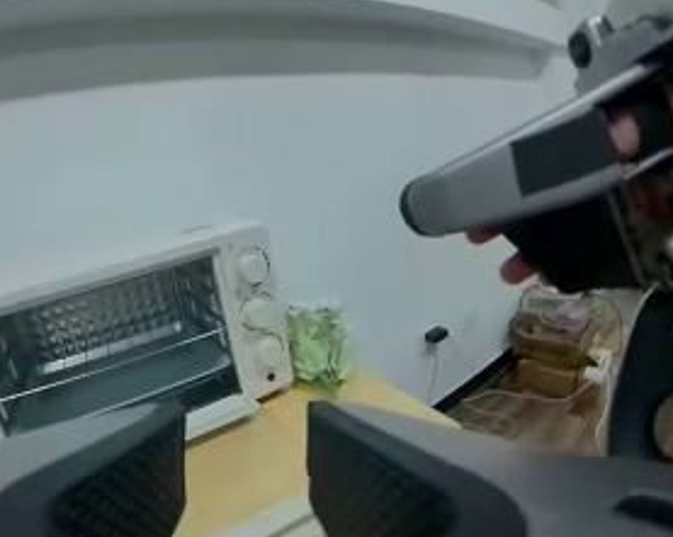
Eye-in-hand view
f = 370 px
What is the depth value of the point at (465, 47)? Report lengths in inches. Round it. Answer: 53
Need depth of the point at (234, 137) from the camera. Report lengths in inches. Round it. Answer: 33
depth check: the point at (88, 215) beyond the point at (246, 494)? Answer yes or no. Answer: Yes.
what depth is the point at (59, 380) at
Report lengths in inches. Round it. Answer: 19
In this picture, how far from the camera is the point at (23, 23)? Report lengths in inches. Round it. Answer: 18
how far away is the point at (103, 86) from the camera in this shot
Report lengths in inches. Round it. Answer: 25
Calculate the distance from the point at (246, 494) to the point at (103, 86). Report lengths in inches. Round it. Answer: 32
